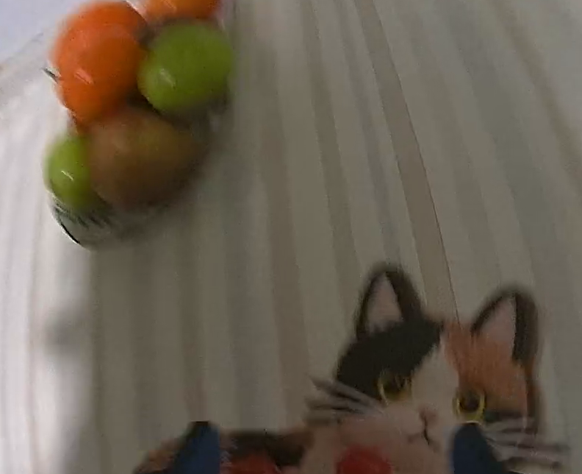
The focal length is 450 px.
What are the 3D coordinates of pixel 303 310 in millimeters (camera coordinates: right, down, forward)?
(7, 40, 246)

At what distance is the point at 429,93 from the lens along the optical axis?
26.8cm

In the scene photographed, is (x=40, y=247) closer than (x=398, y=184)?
No

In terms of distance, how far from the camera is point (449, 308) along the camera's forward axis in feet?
0.718

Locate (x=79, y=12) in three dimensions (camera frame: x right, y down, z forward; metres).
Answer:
(-0.179, -0.195, 0.321)

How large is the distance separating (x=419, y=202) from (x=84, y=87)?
0.215 m

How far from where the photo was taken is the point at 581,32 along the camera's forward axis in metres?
0.248

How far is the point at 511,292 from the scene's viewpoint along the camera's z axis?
0.689 feet

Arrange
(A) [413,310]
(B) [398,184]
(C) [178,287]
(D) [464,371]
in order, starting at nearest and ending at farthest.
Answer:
(D) [464,371] < (A) [413,310] < (B) [398,184] < (C) [178,287]

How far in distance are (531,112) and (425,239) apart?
4.20 inches

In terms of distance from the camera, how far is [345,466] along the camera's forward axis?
19.3 centimetres

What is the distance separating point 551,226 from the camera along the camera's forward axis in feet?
0.702

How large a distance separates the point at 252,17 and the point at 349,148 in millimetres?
171

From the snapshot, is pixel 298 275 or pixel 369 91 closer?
pixel 298 275

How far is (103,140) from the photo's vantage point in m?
0.256

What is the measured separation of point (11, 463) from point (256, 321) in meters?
0.258

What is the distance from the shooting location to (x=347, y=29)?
12.28 inches
